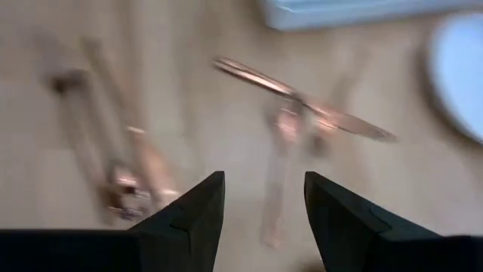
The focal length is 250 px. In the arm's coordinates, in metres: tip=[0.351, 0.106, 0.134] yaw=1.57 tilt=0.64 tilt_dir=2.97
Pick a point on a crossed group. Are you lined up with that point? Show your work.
Crossed group: pixel (303, 102)
Going straight down, the gripper lands at: (236, 193)
Error right in the picture ≈ 0.077 m
Error up in the picture ≈ 0.105 m
Picture right, in the arm's axes = (cos(yaw), sin(yaw)) = (cos(1.57), sin(1.57)) = (0.001, 1.000)
Picture up, in the arm's axes = (-sin(yaw), cos(yaw)) = (-1.000, 0.001)
Move = error right × picture right + error up × picture up = 0.077 × (0.001, 1.000) + 0.105 × (-1.000, 0.001) = (-0.105, 0.077) m
New position = tip + move = (0.351, 0.106) + (-0.105, 0.077) = (0.246, 0.183) m
Length of the move = √((-0.105)² + 0.077²) = 0.130 m
Lined up (within 0.02 m)? 0.130 ≥ 0.02, so no
